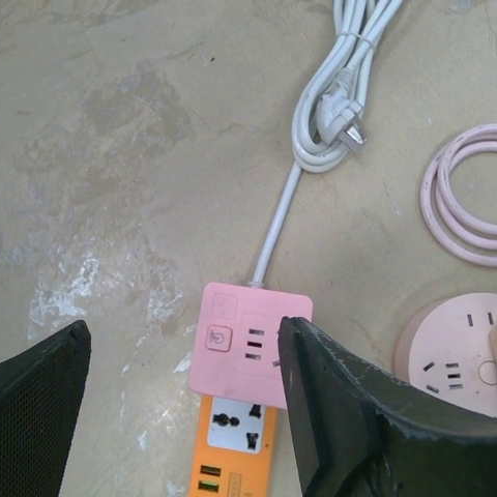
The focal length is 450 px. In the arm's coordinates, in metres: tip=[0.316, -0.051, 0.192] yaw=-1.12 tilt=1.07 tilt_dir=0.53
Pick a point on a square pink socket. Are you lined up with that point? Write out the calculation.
Square pink socket: at (234, 368)
Where the gripper would land if lowered vertically: (221, 335)
Offset right in the picture ≈ 0.006 m
Offset up in the picture ≈ -0.016 m
Picture right, in the arm's axes = (cos(yaw), sin(yaw)) = (cos(-1.12), sin(-1.12)) = (0.436, -0.900)
Picture up, in the arm's axes = (-sin(yaw), cos(yaw)) = (0.900, 0.436)
Move = offset right × picture right + offset up × picture up = 0.006 × (0.436, -0.900) + (-0.016) × (0.900, 0.436) = (-0.012, -0.012) m
New position = tip + move = (0.316, -0.051) + (-0.012, -0.012) = (0.304, -0.063) m
Length of the move = √((-0.012)² + (-0.012)²) = 0.017 m
Lined up (within 0.02 m)? 0.017 < 0.02, so yes
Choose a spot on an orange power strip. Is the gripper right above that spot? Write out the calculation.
Orange power strip: at (231, 471)
Where the gripper would land if lowered vertically: (221, 335)
Offset right in the picture ≈ -0.002 m
Offset up in the picture ≈ -0.081 m
Picture right, in the arm's axes = (cos(yaw), sin(yaw)) = (cos(-1.12), sin(-1.12)) = (0.436, -0.900)
Picture up, in the arm's axes = (-sin(yaw), cos(yaw)) = (0.900, 0.436)
Move = offset right × picture right + offset up × picture up = -0.002 × (0.436, -0.900) + (-0.081) × (0.900, 0.436) = (-0.074, -0.034) m
New position = tip + move = (0.316, -0.051) + (-0.074, -0.034) = (0.242, -0.085) m
Length of the move = √((-0.074)² + (-0.034)²) = 0.081 m
Lined up (within 0.02 m)? 0.081 ≥ 0.02, so no
